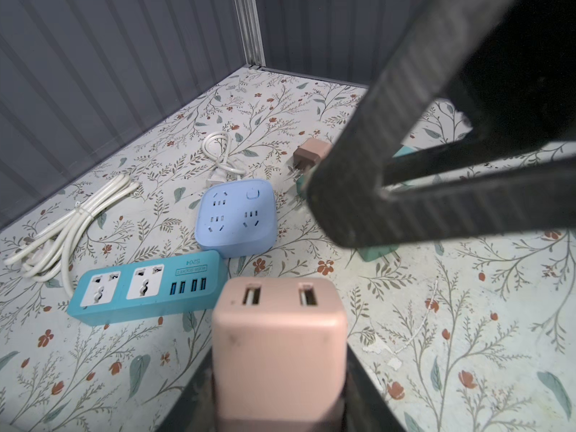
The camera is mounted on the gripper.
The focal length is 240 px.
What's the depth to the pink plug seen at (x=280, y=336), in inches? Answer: Roughly 2.7 inches from the viewpoint.
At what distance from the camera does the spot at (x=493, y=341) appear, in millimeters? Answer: Depth: 214 millimeters.
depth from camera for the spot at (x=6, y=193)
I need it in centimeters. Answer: The camera is 38.6 centimeters from the spot at (x=6, y=193).
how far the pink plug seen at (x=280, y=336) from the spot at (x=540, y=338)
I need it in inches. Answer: Somewhere around 10.5 inches.
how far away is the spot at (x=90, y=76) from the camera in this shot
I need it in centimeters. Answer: Approximately 42.2 centimeters.
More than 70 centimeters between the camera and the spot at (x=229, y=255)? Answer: No.
